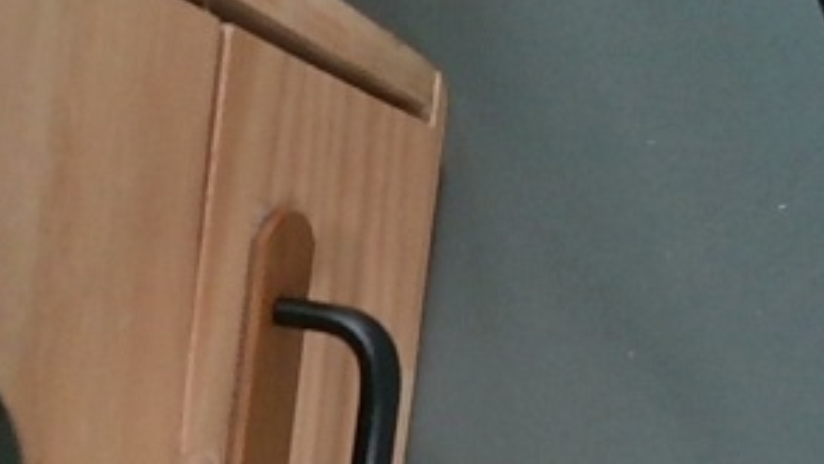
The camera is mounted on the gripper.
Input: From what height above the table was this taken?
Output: 376 millimeters
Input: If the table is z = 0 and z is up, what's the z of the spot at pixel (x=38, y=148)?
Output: 228 millimeters
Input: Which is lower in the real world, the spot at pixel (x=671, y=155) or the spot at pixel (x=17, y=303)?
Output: the spot at pixel (x=671, y=155)
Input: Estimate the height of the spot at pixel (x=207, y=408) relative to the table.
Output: 159 millimeters
